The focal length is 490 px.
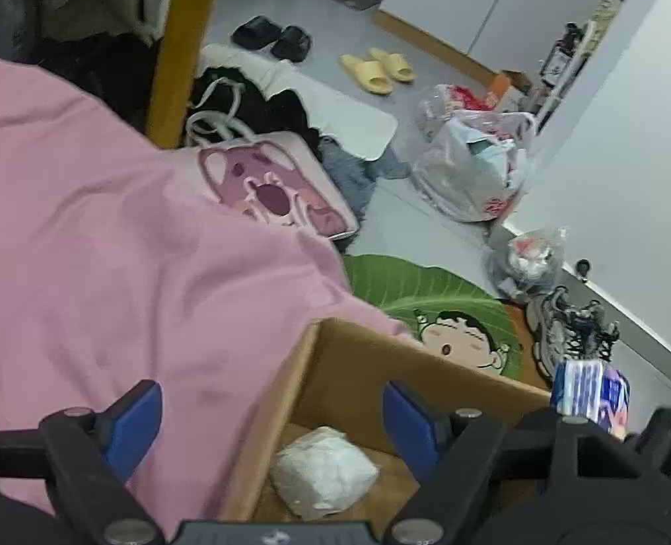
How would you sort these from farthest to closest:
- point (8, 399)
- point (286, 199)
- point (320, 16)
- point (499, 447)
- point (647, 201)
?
1. point (320, 16)
2. point (647, 201)
3. point (286, 199)
4. point (8, 399)
5. point (499, 447)

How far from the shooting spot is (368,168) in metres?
1.282

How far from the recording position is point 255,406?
0.876ft

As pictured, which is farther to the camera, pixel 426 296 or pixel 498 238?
pixel 498 238

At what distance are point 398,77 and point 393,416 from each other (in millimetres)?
1774

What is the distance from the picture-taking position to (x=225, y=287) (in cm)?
30.1

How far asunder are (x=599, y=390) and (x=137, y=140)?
352mm

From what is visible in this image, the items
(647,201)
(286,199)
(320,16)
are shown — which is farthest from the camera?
(320,16)

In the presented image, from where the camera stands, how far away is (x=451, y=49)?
2.111 metres

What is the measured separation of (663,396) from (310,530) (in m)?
1.572

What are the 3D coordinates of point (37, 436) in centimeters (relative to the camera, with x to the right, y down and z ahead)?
(-5.9, 3.4, 8.1)

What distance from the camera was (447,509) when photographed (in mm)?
68

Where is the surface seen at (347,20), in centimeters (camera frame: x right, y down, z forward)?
(8.1, -116.5, 207.2)

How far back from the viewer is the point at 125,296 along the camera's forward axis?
273 mm

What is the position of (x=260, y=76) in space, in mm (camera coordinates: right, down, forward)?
(-208, -571, 1342)

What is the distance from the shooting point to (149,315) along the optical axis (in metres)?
0.273

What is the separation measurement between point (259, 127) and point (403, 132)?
23.28 inches

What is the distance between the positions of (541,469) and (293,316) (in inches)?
9.03

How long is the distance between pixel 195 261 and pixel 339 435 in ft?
0.458

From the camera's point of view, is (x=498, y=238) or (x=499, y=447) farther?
(x=498, y=238)

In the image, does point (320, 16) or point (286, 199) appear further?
point (320, 16)

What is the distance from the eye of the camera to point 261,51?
4.997 feet

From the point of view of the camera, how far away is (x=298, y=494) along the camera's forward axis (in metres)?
0.226
